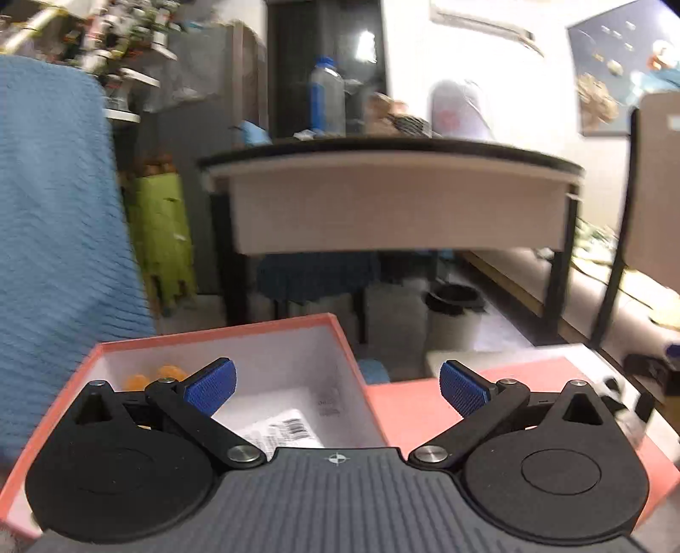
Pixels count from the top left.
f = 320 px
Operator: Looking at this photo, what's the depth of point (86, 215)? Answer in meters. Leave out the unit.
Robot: 0.317
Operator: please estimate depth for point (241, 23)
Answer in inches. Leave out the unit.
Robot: 51.8
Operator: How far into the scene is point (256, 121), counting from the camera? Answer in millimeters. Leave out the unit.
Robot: 1805
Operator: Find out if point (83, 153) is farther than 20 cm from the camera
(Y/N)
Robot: Y
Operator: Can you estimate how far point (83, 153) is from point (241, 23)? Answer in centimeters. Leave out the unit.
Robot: 169.3
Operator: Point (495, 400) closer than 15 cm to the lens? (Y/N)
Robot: Y
